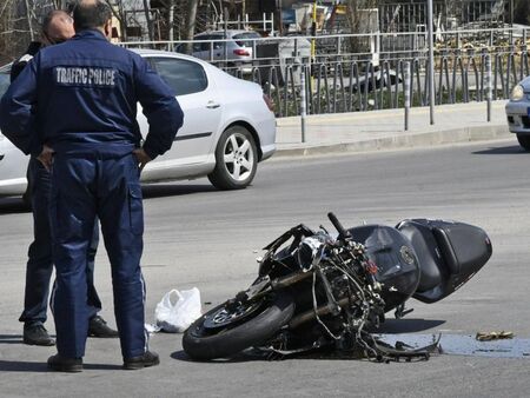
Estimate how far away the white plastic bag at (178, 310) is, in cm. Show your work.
Endpoints: (155, 310), (202, 310)
True size ≈ 26.5 cm
Apparent size = 202 - 155 = 47 px
Focal length ≈ 2760 px
Depth = focal length × true size / apparent size = 2760 × 26.5 / 47 = 1556.2 cm
